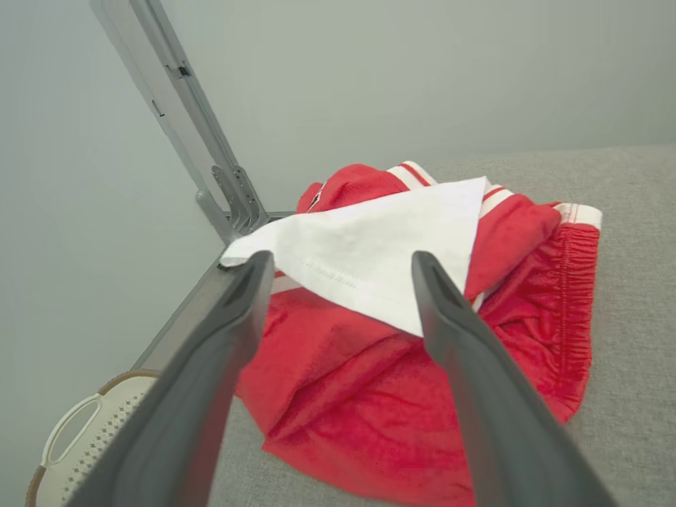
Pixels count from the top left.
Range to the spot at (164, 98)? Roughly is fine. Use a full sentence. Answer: In this image, the depth of the spot at (164, 98) is roughly 68 centimeters.
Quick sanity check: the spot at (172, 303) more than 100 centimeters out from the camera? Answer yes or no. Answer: no
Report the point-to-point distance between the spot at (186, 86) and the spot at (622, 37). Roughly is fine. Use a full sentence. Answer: From the spot at (186, 86) to the spot at (622, 37) it is 79 centimeters.
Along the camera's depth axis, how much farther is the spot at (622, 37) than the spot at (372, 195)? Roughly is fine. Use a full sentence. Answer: How much farther the spot at (622, 37) is than the spot at (372, 195) from the camera: 29 centimeters.
